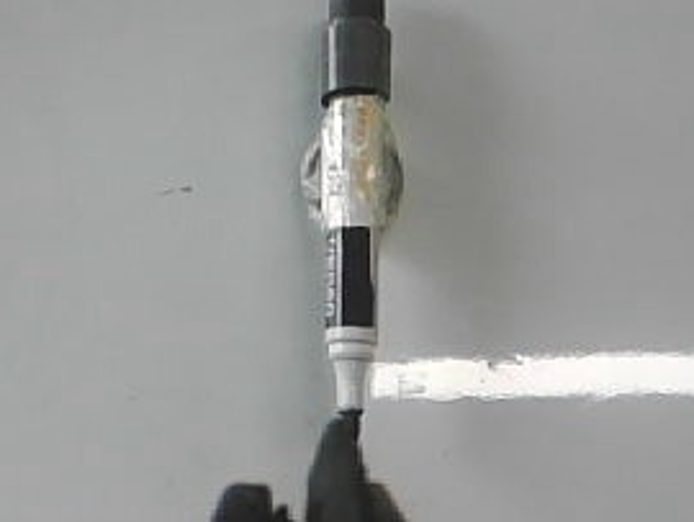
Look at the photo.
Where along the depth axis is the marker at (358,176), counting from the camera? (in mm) The depth is 348 millimetres.
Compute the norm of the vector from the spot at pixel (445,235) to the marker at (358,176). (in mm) They're about 37 millimetres apart.
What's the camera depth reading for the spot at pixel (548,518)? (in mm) 353 millimetres from the camera.
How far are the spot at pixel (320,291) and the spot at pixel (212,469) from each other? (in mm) Approximately 59 millimetres.
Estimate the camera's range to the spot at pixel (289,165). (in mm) The camera is 372 millimetres from the spot at pixel (289,165).
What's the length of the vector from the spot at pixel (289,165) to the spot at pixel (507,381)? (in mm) 90 millimetres
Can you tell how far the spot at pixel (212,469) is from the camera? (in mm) Roughly 353 millimetres.
